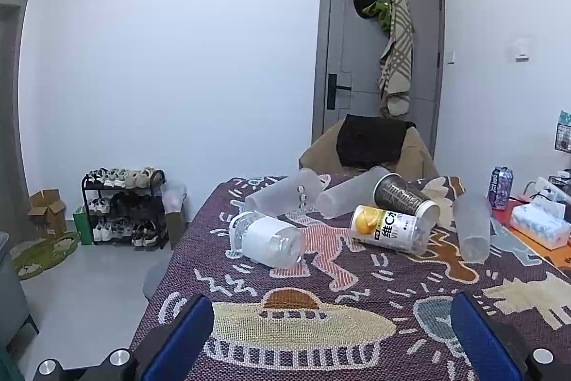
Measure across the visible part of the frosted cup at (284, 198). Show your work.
Actual size ~ 6.8 cm
Endpoints: (276, 182), (291, 212)
Apparent size = sqrt((291 - 276)**2 + (212 - 182)**2) = 34 px
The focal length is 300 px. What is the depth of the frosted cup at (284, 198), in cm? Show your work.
Distance from the camera = focal length * actual size / apparent size = 300 * 6.8 / 34 = 60.0 cm
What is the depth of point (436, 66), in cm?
188.1
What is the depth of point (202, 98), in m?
1.731
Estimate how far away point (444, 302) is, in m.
0.375
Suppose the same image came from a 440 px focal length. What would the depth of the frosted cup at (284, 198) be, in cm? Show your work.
Distance from the camera = focal length * actual size / apparent size = 440 * 6.8 / 34 = 88.0 cm
